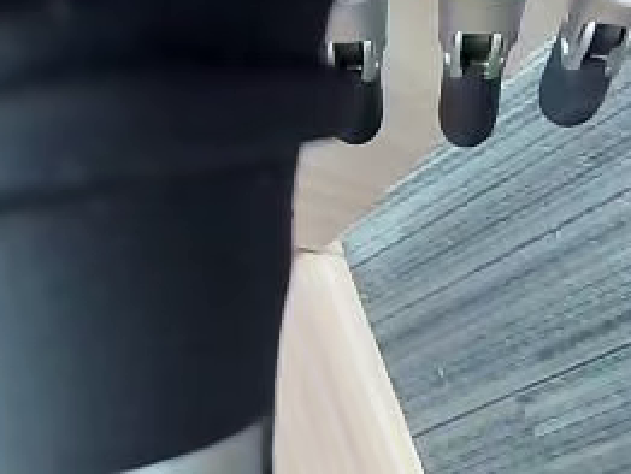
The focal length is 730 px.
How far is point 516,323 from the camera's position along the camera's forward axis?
631 millimetres

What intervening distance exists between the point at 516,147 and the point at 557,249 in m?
0.099

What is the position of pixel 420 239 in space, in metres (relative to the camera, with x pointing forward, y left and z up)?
(0.694, -0.101, -0.003)

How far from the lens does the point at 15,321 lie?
50 mm

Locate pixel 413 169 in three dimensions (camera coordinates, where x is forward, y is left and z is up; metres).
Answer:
(0.708, -0.095, 0.064)

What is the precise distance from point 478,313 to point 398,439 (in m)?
0.140

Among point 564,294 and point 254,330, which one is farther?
point 564,294

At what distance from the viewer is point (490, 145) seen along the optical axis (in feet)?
2.183

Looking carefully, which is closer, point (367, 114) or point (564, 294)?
point (367, 114)

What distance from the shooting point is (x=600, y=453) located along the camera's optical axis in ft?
1.892

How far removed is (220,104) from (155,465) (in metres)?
0.027

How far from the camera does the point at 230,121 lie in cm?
5.4

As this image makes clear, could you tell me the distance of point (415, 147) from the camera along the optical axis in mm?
650

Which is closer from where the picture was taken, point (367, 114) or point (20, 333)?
point (20, 333)

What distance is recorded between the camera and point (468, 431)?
644 mm

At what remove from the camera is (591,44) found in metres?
0.146

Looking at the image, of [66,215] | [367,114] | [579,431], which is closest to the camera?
[66,215]

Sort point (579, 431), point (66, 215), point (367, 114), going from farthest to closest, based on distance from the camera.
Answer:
point (579, 431), point (367, 114), point (66, 215)

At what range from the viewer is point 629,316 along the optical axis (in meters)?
0.577

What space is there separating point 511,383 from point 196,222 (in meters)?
0.617

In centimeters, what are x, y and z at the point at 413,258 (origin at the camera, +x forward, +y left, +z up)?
(69.7, -9.4, -2.2)
